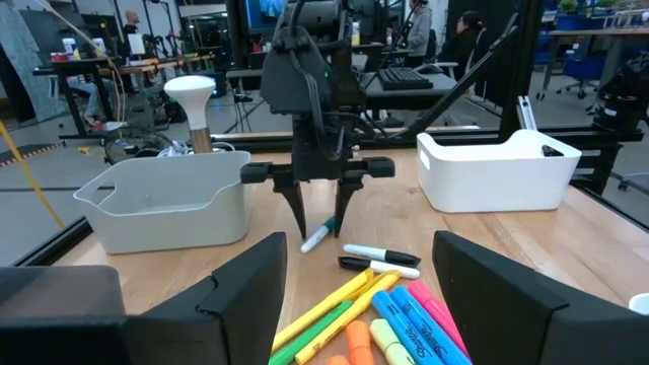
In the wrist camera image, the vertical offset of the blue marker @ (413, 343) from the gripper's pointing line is 5.7in down.
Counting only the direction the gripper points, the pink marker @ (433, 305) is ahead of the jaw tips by 5.4in.
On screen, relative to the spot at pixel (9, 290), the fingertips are higher.
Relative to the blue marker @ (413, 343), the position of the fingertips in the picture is higher.
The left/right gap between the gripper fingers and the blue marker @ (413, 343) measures 2.2in to the right.
